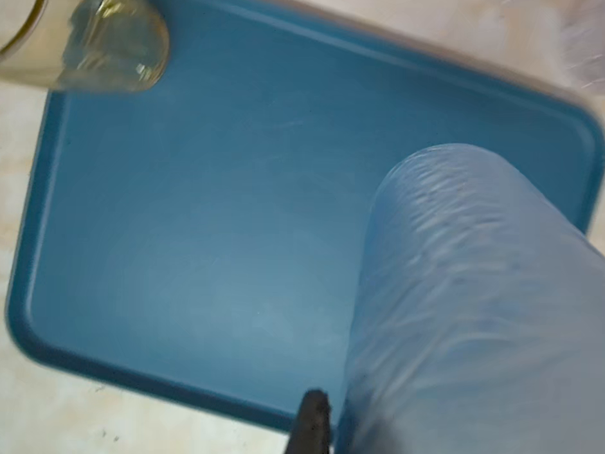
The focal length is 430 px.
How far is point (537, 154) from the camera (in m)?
0.311
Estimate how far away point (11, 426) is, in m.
0.323
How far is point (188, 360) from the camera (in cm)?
31.8
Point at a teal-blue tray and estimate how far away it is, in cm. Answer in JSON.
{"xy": [218, 175], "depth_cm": 30.7}
